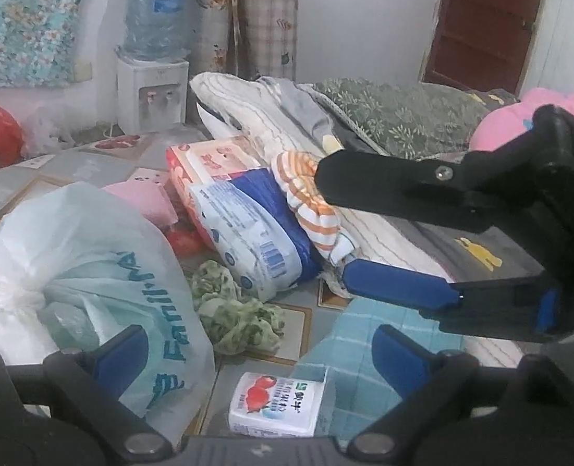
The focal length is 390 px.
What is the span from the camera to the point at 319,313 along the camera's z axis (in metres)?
0.33

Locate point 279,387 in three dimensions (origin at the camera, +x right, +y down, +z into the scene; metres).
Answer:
(-0.004, 0.089, 0.218)

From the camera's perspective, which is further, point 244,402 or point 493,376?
point 244,402

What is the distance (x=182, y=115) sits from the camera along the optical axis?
5.443ft

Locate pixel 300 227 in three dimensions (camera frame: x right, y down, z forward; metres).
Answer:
(0.012, -0.005, 0.362)

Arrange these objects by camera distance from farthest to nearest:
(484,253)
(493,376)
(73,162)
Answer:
1. (73,162)
2. (484,253)
3. (493,376)

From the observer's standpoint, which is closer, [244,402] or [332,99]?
[244,402]

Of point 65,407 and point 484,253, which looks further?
point 484,253

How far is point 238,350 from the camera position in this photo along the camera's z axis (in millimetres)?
279

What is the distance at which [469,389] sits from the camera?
0.09 meters

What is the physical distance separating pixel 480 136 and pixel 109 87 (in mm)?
1590

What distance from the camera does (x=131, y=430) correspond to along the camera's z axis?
0.06 m

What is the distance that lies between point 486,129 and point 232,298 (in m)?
0.47

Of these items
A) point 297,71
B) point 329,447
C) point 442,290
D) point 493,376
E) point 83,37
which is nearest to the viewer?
point 329,447

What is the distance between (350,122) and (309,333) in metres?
0.37

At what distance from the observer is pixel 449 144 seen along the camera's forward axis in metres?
0.60

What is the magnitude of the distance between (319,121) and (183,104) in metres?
1.29

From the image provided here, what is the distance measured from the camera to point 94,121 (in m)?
1.62

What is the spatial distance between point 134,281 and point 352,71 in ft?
7.44

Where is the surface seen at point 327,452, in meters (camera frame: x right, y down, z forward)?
(0.007, 0.037, 0.059)

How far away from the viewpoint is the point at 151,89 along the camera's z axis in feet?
4.93

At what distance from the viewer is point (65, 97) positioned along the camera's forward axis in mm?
1475

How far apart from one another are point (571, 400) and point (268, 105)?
532 millimetres
